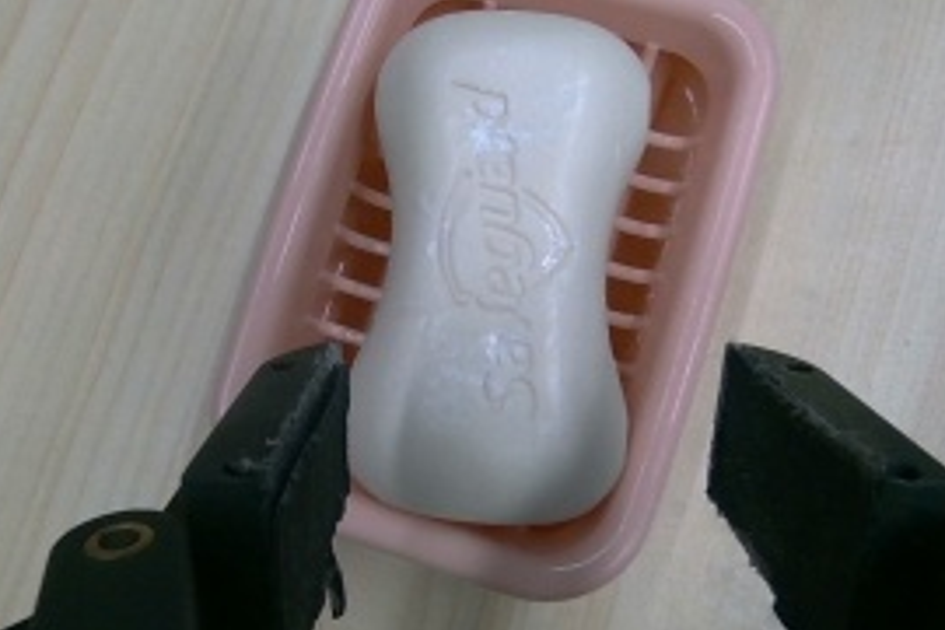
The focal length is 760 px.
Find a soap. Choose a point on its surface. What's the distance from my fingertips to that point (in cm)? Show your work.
Where the fingertips would meet: at (530, 404), depth ~ 11.4 cm
Soap: at (505, 264), depth ~ 12.5 cm
Forward = object depth - fingertip depth = 12.5 - 11.4 = 1.1 cm
Right of the fingertips ~ -0.3 cm
Down from the fingertips ~ -2.2 cm
Straight-line distance = sqrt(forward**2 + right**2 + down**2) = sqrt(1.1**2 + (-0.3)**2 + (-2.2)**2) = 2.5 cm
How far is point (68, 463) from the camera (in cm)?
17.5
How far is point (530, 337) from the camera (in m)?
0.124
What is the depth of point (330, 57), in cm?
14.8
